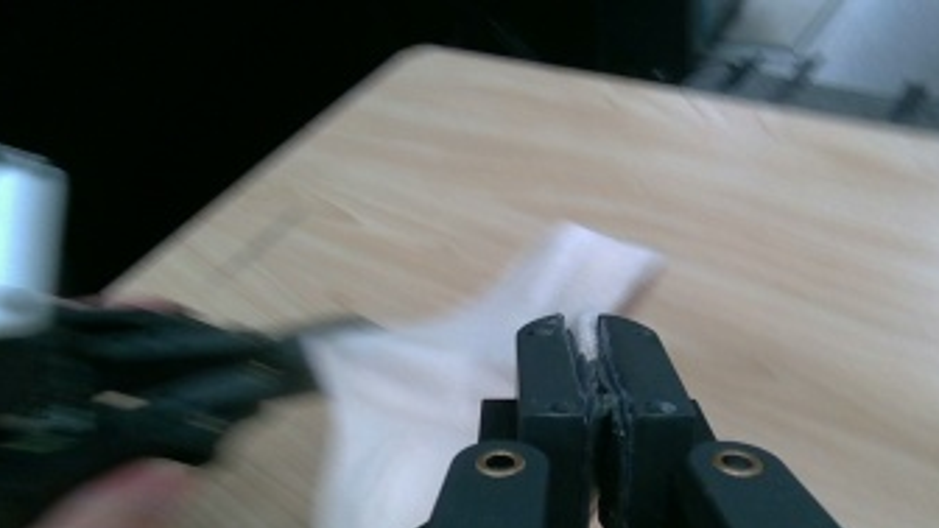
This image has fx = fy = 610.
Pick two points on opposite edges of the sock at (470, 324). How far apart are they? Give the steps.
True span ≈ 19.1 cm
Edge pixels: (321, 480), (567, 224)
Span in pixels = √((567 - 321)² + (480 - 224)²) = 355 px
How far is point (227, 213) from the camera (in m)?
0.45
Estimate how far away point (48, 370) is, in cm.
17.8
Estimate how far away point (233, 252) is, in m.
0.41
